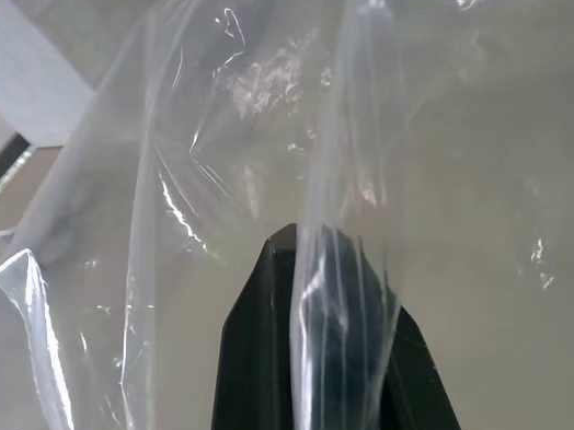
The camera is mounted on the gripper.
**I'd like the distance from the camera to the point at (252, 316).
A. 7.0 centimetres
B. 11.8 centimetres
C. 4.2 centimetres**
A

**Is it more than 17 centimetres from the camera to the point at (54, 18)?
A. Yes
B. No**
A

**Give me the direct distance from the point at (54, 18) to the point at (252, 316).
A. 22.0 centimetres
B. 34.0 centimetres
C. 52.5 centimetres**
B

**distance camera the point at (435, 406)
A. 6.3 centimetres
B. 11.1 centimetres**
A

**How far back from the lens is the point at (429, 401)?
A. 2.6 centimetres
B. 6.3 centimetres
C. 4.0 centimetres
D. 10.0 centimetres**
B

